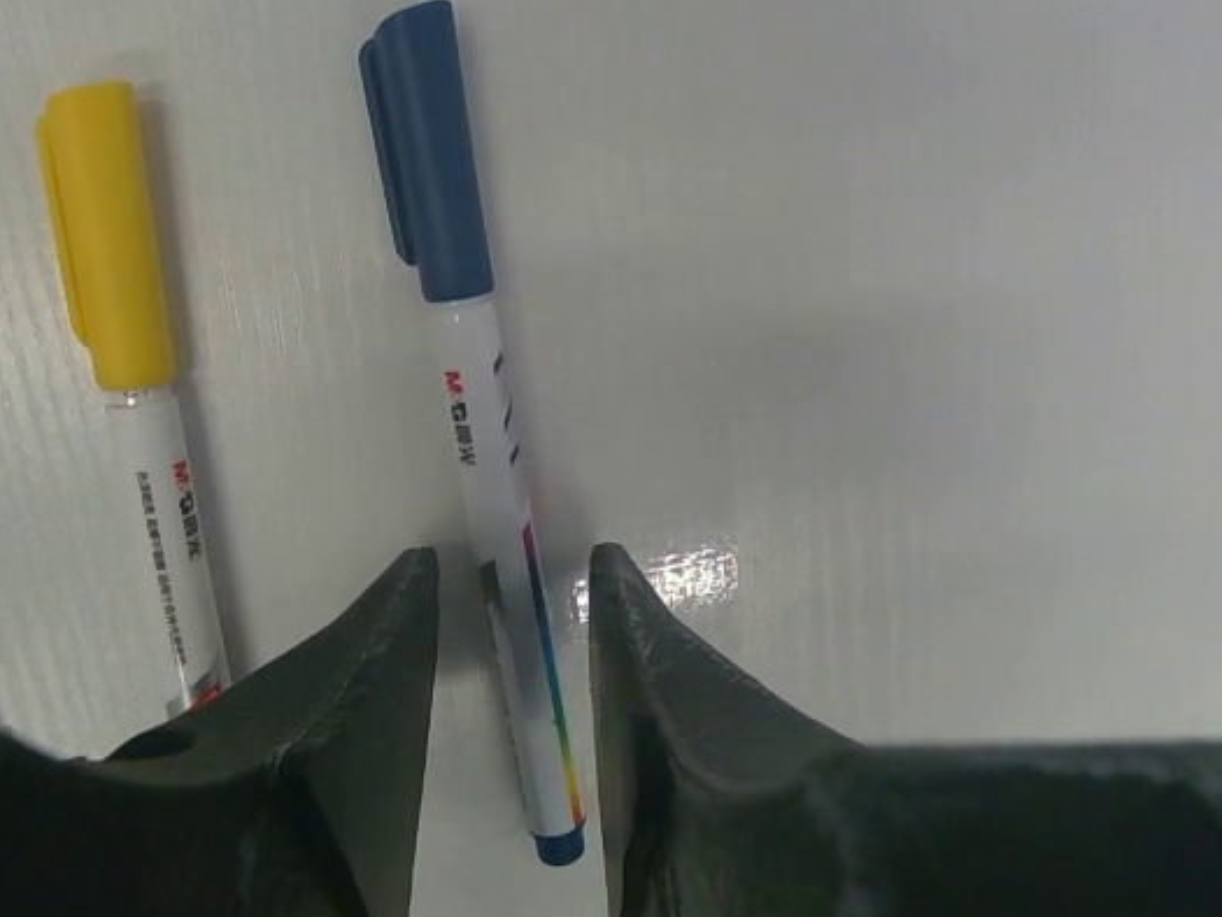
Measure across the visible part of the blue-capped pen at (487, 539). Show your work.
Actual size ≈ 13.9 cm
Edge pixels: (402, 10), (538, 856)
Apparent size = sqrt((538 - 402)^2 + (856 - 10)^2) = 857 px
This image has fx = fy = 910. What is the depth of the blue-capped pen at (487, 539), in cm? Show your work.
Distance = focal length * actual size / apparent size = 910 * 13.9 / 857 = 14.8 cm
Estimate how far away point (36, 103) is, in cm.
12.6
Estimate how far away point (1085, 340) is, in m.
0.167
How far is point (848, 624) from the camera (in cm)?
16.9
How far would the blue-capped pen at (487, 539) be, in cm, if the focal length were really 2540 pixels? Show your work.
Distance = focal length * actual size / apparent size = 2540 * 13.9 / 857 = 41.2 cm
